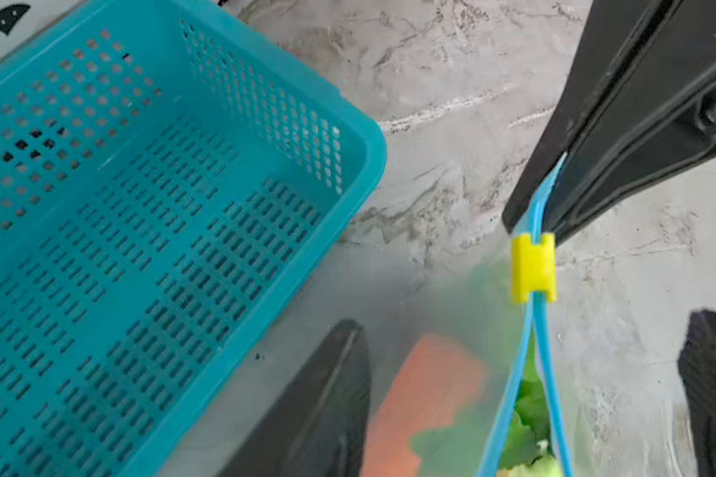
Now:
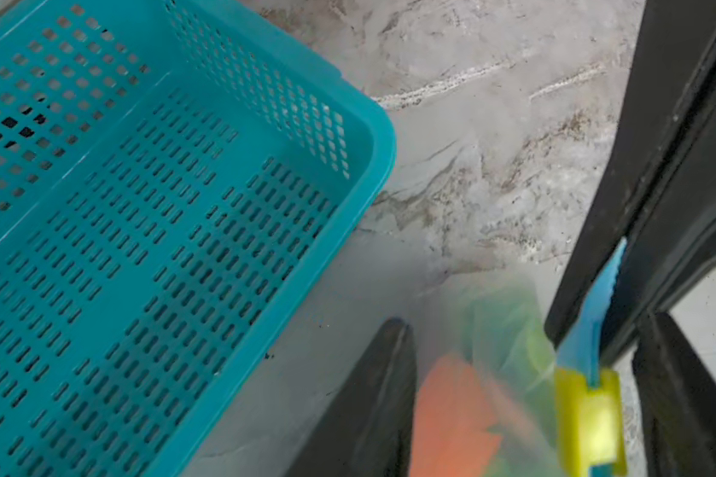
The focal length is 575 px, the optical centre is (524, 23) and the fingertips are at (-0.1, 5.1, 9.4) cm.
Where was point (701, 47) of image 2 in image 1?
[630, 27]
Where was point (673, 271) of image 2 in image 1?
[596, 181]
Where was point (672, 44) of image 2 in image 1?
[611, 23]
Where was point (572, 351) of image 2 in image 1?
[523, 225]
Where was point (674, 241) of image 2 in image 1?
[598, 158]
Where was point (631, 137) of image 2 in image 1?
[577, 86]
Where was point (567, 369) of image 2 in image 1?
[519, 235]
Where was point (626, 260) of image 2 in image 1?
[565, 168]
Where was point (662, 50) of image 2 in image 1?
[603, 27]
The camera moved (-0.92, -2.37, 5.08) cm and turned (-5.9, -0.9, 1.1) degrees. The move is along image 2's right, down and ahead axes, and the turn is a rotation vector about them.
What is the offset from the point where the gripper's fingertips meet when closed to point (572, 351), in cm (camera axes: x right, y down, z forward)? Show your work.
Match in image 1: (523, 225)
Lens distortion: small
With the camera's turn undone = (523, 225) rotated by (5.9, 0.9, -1.1) degrees = (535, 161)
Shift in y = 161 - 351 = -190 px
Pixels from centre = 161 - 23 = 138 px
Depth = (focal length * move down - pixels from centre * move ahead) / shift = (575 * (-2.37) - 138 * 5.08) / (-190) = (-1362.75 - 701.04) / (-190) = -2063.79 / (-190) = 10.9 cm
Right of the camera ≈ 0.9 cm
Down from the camera ≈ 5.8 cm
Offset = (right, down, depth) - fingertips = (0.9, 5.8, 10.9) - (-0.1, 5.1, 9.4) = (1.0, 0.7, 1.5) cm
Would closing now pinch that exact spot? maybe
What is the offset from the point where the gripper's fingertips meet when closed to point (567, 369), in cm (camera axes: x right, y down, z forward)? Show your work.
Match in image 1: (519, 235)
Lens distortion: small
With the camera's turn undone = (519, 235) rotated by (5.9, 0.9, -1.1) degrees = (531, 170)
Shift in y = 170 - 369 = -199 px
Pixels from centre = 170 - 23 = 147 px
Depth = (focal length * move down - pixels from centre * move ahead) / shift = (575 * (-2.37) - 147 * 5.08) / (-199) = (-1362.75 - 746.76) / (-199) = -2109.51 / (-199) = 10.6 cm
Right of the camera ≈ 0.8 cm
Down from the camera ≈ 5.9 cm
Offset = (right, down, depth) - fingertips = (0.8, 5.9, 10.6) - (-0.1, 5.1, 9.4) = (0.9, 0.8, 1.2) cm
Would closing now pinch that exact spot? maybe
